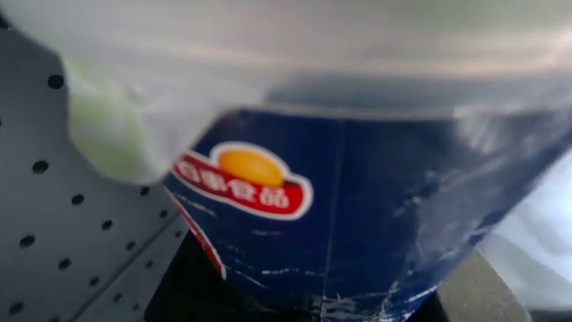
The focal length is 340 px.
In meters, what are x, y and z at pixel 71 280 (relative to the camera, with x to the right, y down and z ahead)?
(-0.106, 0.059, 0.166)

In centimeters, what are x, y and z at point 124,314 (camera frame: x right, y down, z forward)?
(-10.0, 9.5, 20.7)

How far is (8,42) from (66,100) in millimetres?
27

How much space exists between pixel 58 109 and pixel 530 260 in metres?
0.289

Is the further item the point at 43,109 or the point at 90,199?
the point at 90,199

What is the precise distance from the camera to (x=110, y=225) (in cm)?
17.1

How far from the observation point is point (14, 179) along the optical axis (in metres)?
0.126

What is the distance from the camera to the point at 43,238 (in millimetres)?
145

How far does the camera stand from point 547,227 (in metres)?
0.245

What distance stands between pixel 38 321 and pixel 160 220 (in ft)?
0.237

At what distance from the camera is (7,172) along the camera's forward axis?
4.85 inches

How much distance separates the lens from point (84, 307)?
0.180m

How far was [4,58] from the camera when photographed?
0.108m

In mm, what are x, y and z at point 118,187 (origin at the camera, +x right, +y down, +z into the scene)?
(-81, 13, 165)

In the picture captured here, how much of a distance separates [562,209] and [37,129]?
0.331 m

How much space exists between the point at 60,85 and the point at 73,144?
26 mm

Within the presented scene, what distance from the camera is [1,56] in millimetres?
107

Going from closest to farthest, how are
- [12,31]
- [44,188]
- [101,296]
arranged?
[12,31], [44,188], [101,296]

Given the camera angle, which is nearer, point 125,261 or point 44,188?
point 44,188

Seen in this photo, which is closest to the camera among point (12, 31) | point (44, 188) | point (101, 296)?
point (12, 31)

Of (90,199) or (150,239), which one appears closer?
(90,199)

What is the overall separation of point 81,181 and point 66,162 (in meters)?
0.012

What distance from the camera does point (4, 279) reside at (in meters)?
0.139
